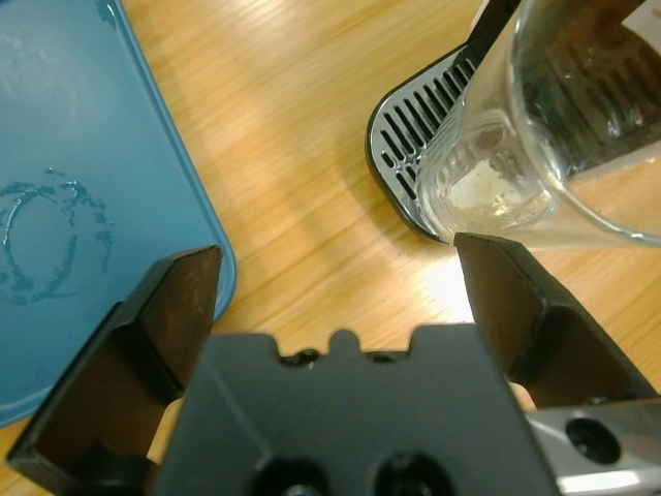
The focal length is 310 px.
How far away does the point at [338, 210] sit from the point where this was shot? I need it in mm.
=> 168mm
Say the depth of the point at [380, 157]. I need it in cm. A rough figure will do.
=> 15cm
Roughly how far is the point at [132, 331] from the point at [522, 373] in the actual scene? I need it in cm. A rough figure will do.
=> 10cm
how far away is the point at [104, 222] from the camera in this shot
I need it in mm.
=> 158mm
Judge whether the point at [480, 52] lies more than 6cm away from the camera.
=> yes
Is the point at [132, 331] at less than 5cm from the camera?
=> no
